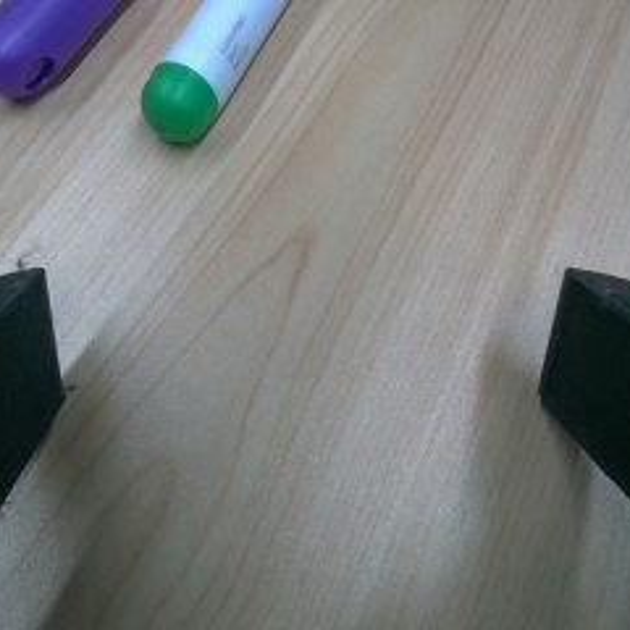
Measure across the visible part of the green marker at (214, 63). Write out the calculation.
Real span ≈ 1.5 cm
Edges: (175, 39), (240, 79)
Span in pixels = sqrt((240 - 175)^2 + (79 - 39)^2) = 76 px
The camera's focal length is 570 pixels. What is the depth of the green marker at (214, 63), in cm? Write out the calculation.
Distance = focal length * real span / span in pixels = 570 * 1.5 / 76 = 11.2 cm
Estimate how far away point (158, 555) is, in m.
0.088
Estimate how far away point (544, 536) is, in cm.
9.0
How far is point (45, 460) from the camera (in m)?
0.094
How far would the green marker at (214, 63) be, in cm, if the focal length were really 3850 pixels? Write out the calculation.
Distance = focal length * real span / span in pixels = 3850 * 1.5 / 76 = 76.0 cm
